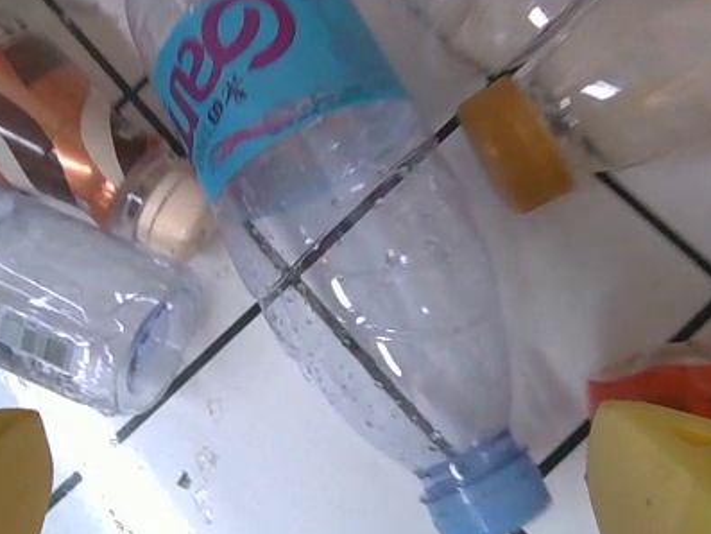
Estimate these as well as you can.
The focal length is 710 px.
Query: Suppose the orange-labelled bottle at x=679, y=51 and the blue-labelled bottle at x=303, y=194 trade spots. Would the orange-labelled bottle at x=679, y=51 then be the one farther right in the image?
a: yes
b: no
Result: b
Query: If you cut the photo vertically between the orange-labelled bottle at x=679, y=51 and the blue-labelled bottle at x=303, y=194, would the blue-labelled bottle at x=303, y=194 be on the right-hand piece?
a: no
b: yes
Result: a
